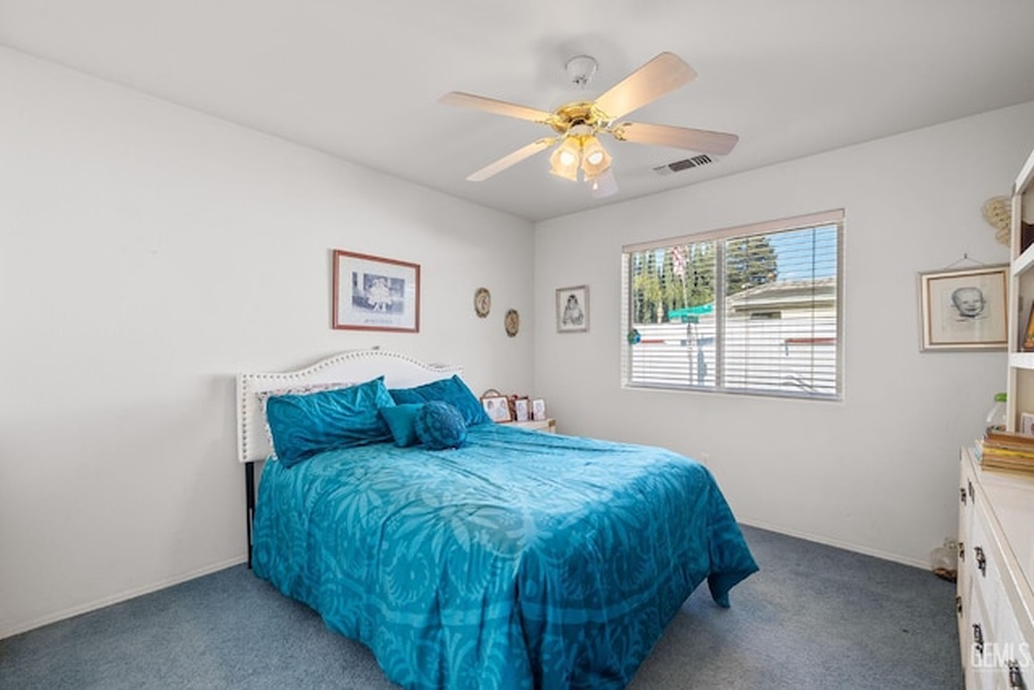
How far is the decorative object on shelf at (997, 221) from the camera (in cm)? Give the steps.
Endpoints: (1002, 195), (1002, 245)
True size ≈ 25.9 cm
Size in pixels = 245 − 195 = 50 px
Focal length ≈ 480 px
Distance from the camera = focal length × true size ÷ size in pixels = 480 × 25.9 ÷ 50 = 248.6 cm
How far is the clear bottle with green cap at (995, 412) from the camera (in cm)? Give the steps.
Endpoints: (998, 392), (995, 429)
True size ≈ 18.3 cm
Size in pixels = √((998 − 995)² + (429 − 392)²) = 37 px
Distance from the camera = focal length × true size ÷ size in pixels = 480 × 18.3 ÷ 37 = 237.4 cm
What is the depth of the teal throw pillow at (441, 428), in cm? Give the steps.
Endpoints: (415, 425), (466, 425)
True size ≈ 28.4 cm
Size in pixels = 466 − 415 = 51 px
Distance from the camera = focal length × true size ÷ size in pixels = 480 × 28.4 ÷ 51 = 267.3 cm
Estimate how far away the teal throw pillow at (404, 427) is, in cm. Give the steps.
Endpoints: (401, 403), (401, 447)
True size ≈ 24.7 cm
Size in pixels = 447 − 403 = 44 px
Distance from the camera = focal length × true size ÷ size in pixels = 480 × 24.7 ÷ 44 = 269.5 cm
